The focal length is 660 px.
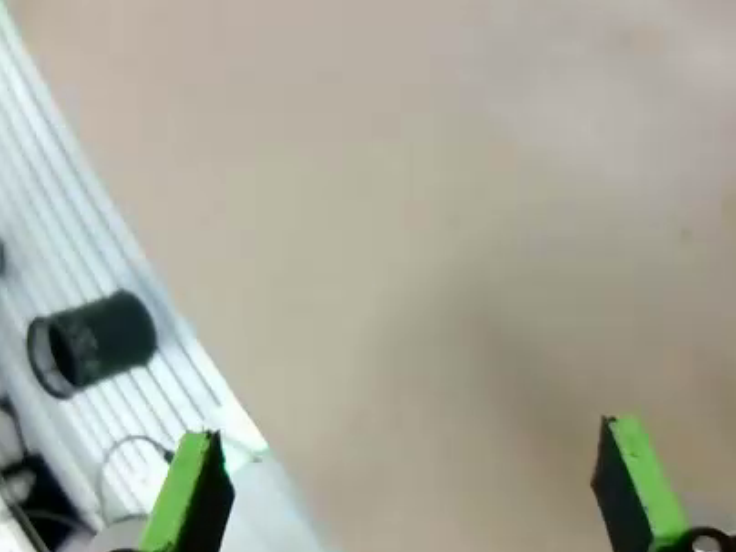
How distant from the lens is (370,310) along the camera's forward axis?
330mm

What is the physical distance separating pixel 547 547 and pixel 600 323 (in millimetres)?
124

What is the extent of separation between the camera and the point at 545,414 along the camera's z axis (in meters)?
0.297

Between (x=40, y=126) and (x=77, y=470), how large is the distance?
16.04 inches

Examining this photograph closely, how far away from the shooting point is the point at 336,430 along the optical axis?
355mm

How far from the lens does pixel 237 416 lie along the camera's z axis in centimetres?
57.6

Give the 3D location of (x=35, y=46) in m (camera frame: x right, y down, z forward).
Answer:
(-0.239, -0.165, 0.416)

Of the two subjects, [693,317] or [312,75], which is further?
[312,75]

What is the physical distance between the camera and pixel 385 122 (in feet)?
0.998

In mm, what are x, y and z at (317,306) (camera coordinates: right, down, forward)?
(-26, 16, 343)

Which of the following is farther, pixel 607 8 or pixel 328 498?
pixel 328 498

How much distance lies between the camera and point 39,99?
0.628 meters

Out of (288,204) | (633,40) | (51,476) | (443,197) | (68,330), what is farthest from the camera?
(51,476)

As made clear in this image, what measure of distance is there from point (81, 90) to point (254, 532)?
0.352m

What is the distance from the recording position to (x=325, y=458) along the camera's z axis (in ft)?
1.193

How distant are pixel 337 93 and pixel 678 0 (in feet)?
0.537

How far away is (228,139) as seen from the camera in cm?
35.0

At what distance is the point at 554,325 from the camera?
0.940 feet

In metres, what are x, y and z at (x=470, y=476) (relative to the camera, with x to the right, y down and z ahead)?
(0.052, 0.101, 0.323)

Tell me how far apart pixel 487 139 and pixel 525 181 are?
0.082ft

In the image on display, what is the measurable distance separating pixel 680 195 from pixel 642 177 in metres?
0.018

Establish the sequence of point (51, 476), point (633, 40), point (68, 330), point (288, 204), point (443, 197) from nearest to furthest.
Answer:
point (633, 40)
point (443, 197)
point (288, 204)
point (68, 330)
point (51, 476)

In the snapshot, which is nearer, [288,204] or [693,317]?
[693,317]
